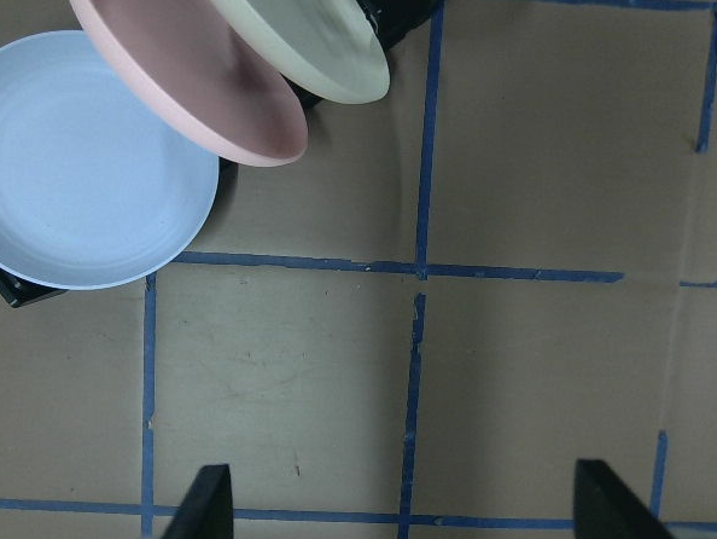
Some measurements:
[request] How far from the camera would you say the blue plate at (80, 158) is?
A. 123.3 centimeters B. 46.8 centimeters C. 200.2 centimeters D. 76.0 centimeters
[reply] B
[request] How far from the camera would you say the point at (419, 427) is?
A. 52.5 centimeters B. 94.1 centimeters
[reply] A
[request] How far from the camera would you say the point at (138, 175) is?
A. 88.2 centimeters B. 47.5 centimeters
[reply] B
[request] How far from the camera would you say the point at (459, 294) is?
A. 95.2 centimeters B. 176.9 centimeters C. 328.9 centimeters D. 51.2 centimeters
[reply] D
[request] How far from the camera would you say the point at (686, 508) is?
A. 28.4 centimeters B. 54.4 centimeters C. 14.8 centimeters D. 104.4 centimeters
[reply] B
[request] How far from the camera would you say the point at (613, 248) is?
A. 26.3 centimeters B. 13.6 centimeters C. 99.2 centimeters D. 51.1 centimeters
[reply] D
